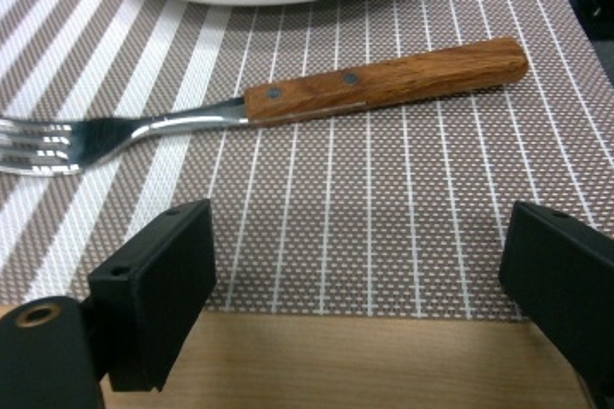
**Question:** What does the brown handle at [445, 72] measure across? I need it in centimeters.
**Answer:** Approximately 1.4 centimeters.

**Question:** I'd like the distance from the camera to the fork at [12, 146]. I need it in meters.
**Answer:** Roughly 0.134 meters from the viewpoint.

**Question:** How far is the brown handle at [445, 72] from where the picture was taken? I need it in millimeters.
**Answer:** 123 millimeters.

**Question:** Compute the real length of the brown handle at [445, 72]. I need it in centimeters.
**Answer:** Roughly 9.6 centimeters.

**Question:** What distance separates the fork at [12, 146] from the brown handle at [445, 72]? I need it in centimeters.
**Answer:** Looks like 15.6 centimeters.

